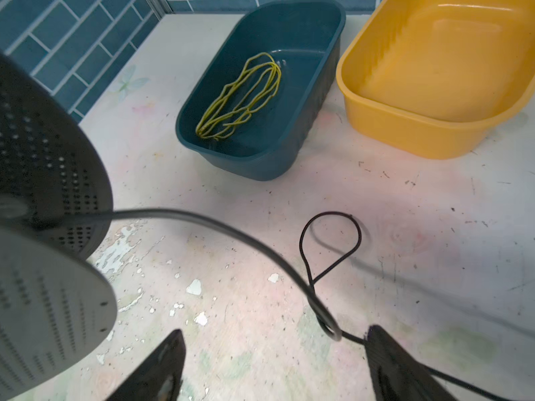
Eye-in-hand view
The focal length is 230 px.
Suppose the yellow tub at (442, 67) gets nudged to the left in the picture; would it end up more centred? Yes
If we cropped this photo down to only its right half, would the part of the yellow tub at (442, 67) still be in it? Yes
